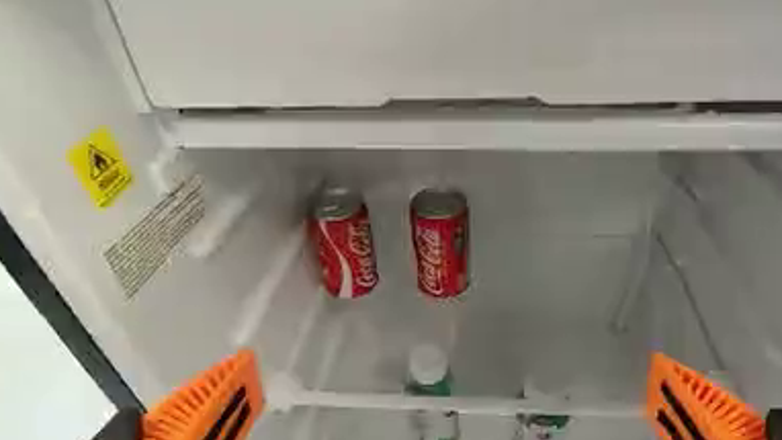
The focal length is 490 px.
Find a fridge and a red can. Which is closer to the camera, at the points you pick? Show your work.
Fridge: pixel (731, 33), depth ≈ 22.0 cm
Red can: pixel (441, 213), depth ≈ 46.2 cm
Comparison: 22.0 < 46.2
Answer: fridge
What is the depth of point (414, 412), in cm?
51.0
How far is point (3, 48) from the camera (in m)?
0.186
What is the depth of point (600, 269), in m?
0.633
